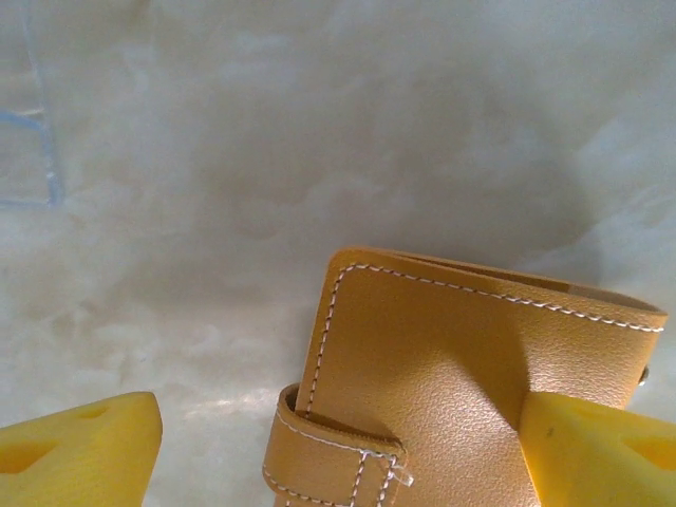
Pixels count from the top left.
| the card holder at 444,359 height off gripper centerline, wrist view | Up by 12 mm. |
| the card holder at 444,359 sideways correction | Right by 23 mm. |
